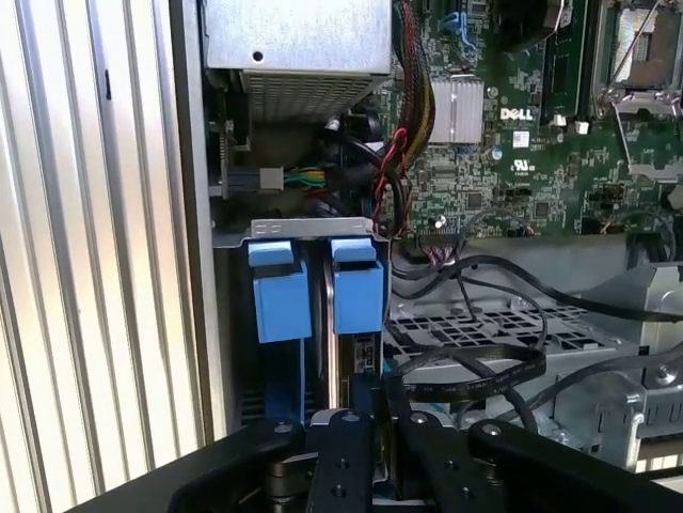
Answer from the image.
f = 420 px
<question>Estimate the distance that separates the spot at (558, 461) and the spot at (395, 389). (in centimetres)</question>
<answer>5.3</answer>
<question>Answer this for the image: the spot at (624, 184) closer to the camera than the spot at (445, 485)?</question>
<answer>No.</answer>
<question>If you measured from the camera, would the spot at (395, 389) or the spot at (573, 172) be closer?</question>
<answer>spot at (395, 389)</answer>
